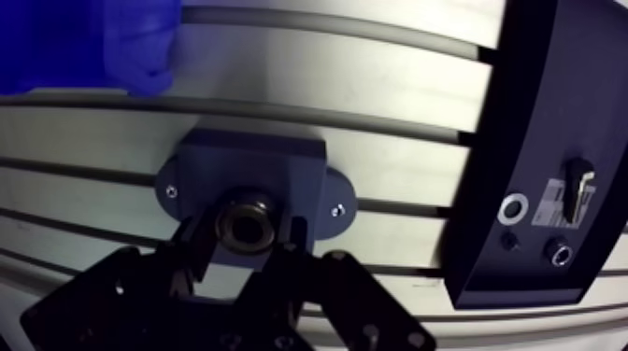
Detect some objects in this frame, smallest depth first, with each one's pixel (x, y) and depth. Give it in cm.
blue plastic bin: [124, 44], 11.0 cm
black control box: [539, 208], 20.4 cm
metal ring nut: [505, 218], 20.5 cm

